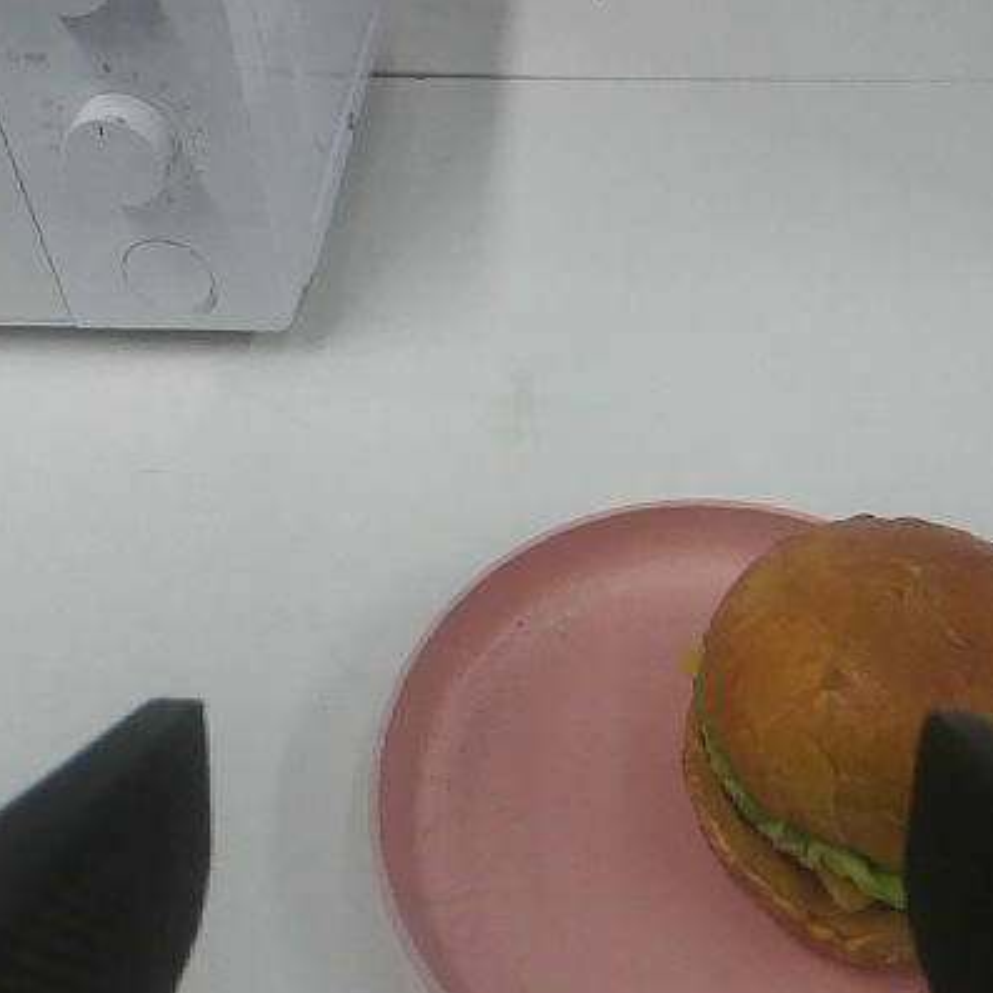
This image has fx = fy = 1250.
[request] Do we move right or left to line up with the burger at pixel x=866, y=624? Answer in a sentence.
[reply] The burger at pixel x=866, y=624 is positioned to the gripper's right.
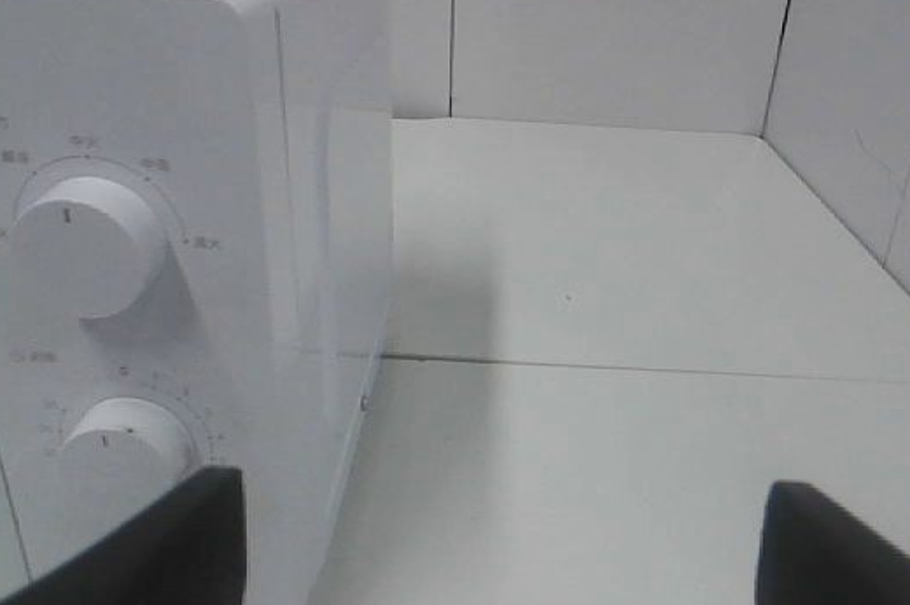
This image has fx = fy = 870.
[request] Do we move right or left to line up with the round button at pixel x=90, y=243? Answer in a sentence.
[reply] The round button at pixel x=90, y=243 is positioned to the gripper's left.
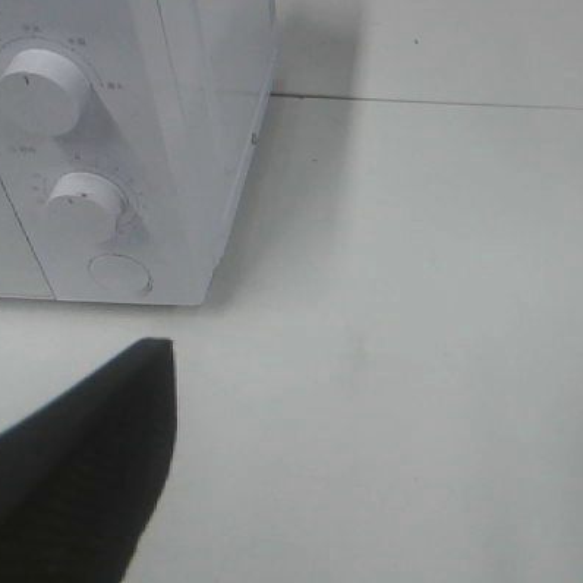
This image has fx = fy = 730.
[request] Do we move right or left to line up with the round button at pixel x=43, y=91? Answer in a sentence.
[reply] The round button at pixel x=43, y=91 is positioned to the gripper's left.
